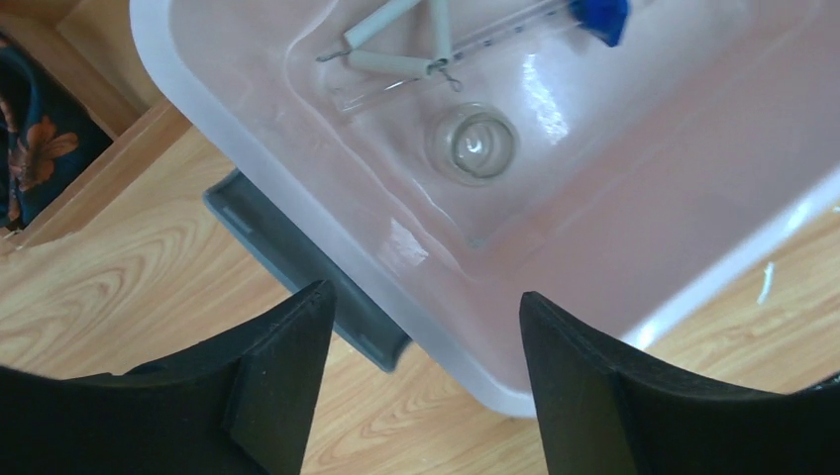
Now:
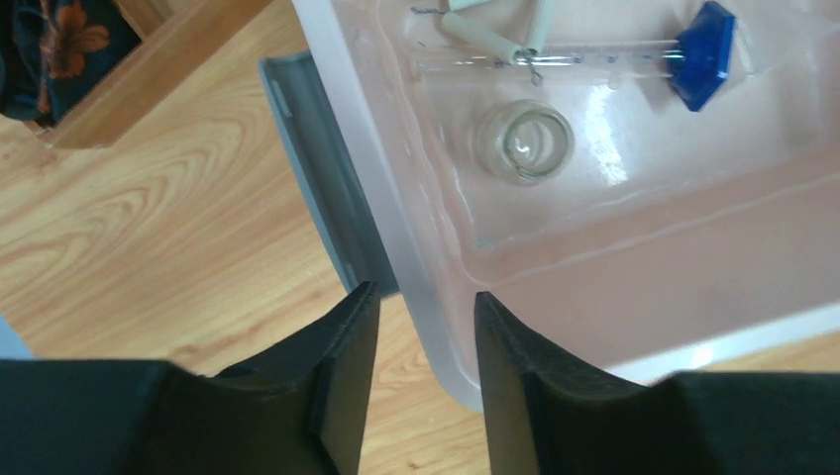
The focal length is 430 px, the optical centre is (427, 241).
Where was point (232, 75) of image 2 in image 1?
[203, 154]
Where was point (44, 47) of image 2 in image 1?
[14, 167]
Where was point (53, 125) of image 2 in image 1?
[24, 227]
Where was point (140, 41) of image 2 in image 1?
[111, 142]
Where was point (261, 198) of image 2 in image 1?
[242, 270]
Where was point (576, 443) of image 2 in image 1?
on the gripper
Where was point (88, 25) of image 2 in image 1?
[57, 135]
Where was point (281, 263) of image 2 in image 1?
hidden
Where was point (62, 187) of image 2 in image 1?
[31, 273]
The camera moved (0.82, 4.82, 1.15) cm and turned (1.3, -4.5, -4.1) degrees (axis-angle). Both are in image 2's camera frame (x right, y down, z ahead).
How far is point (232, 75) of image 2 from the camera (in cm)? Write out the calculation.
Match in image 1: (203, 154)
Lens distortion: small
Without the rotation = (203, 154) rotated by (-1.3, 4.5, 4.1) degrees = (251, 153)
Disparity in y = 153 - 75 = 78 px
Pixels from centre = 153 - 241 = -88 px
Depth = (focal length * move down - pixels from centre * move ahead) / disparity = (430 * 4.82 - (-88) * 1.15) / 78 = (2072.6 - (-101.2)) / 78 = 2173.8 / 78 = 27.9 cm
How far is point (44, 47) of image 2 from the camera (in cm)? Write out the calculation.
Match in image 1: (14, 167)
Lens distortion: small
Without the rotation = (14, 167) rotated by (-1.3, 4.5, 4.1) degrees = (81, 156)
Disparity in y = 156 - 47 = 109 px
Pixels from centre = 156 - 241 = -85 px
Depth = (focal length * move down - pixels from centre * move ahead) / disparity = (430 * 4.82 - (-85) * 1.15) / 109 = (2072.6 - (-97.75)) / 109 = 2170.35 / 109 = 19.9 cm
